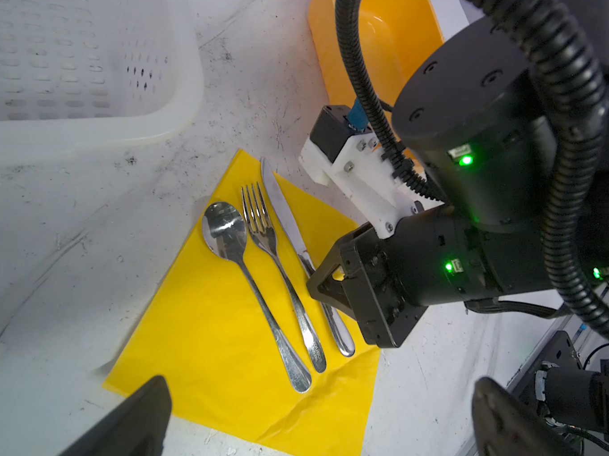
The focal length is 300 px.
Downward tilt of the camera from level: 61°
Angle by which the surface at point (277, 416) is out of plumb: 88°
